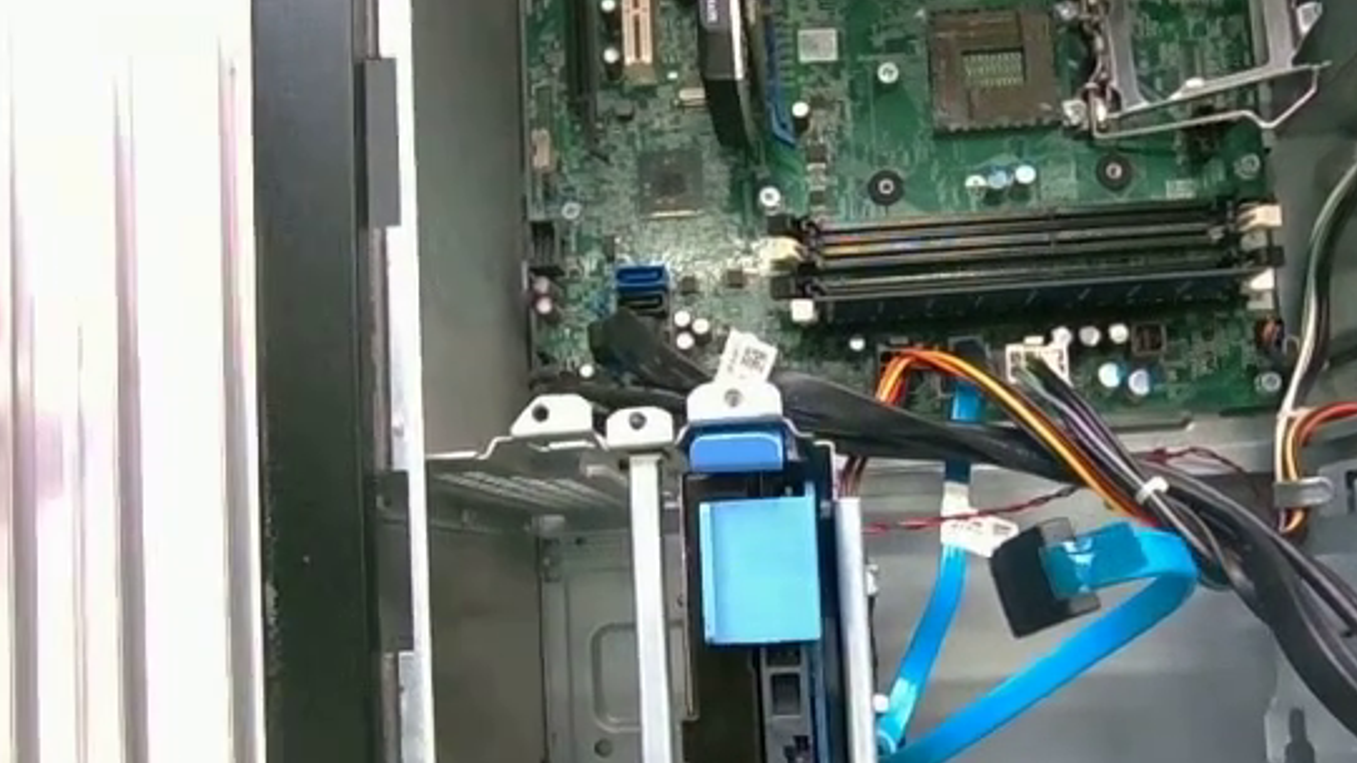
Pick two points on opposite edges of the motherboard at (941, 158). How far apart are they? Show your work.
Real size ≈ 24.2 cm
Edge pixels: (530, 158), (1265, 158)
Apparent size = 1265 - 530 = 735 px
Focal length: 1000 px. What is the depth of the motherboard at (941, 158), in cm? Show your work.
Depth = focal length * real size / apparent size = 1000 * 24.2 / 735 = 32.9 cm
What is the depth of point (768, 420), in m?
0.18
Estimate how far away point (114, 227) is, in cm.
36.2
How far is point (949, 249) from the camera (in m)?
0.32
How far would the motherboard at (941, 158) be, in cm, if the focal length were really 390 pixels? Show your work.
Depth = focal length * real size / apparent size = 390 * 24.2 / 735 = 12.8 cm
